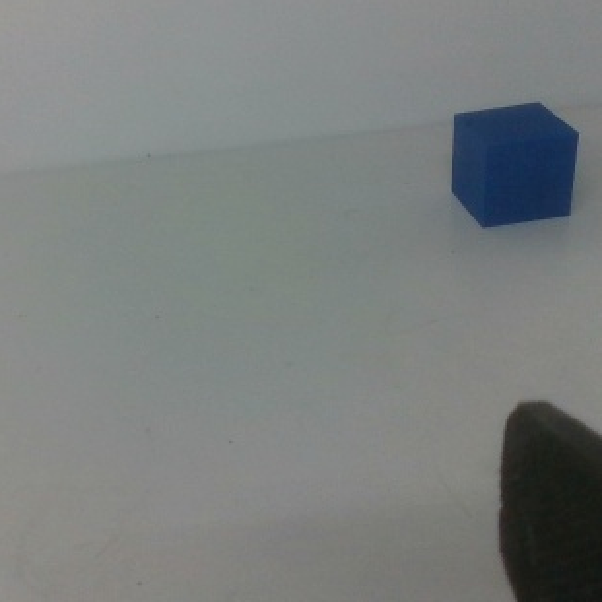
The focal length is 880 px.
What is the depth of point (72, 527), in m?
0.344
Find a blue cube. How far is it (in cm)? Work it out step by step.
Pixel: (513, 162)
Edge pixels: (453, 165), (573, 165)
Span in the image = 573 - 453 = 120 px
Real span ~ 6.8 cm
Distance from the camera = focal length * real span / span in the image = 880 * 6.8 / 120 = 49.9 cm
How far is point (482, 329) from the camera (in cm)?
42.5
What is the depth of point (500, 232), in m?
0.503
